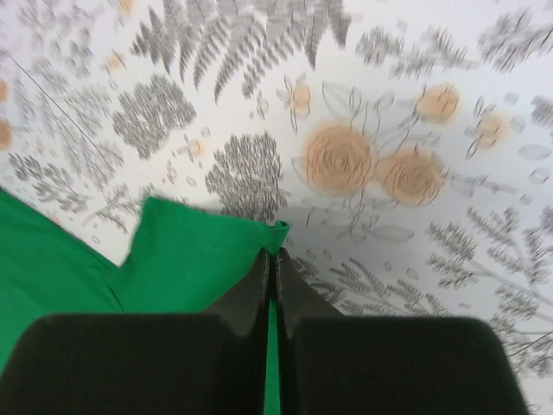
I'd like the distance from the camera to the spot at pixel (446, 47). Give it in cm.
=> 16.5 centimeters
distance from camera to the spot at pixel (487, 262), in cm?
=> 16.8 centimeters
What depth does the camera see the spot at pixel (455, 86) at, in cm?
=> 16.5 centimeters
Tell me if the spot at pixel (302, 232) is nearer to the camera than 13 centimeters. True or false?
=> False
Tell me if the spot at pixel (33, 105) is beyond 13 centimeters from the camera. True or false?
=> True
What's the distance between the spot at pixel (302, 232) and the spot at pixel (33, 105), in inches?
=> 10.4 inches
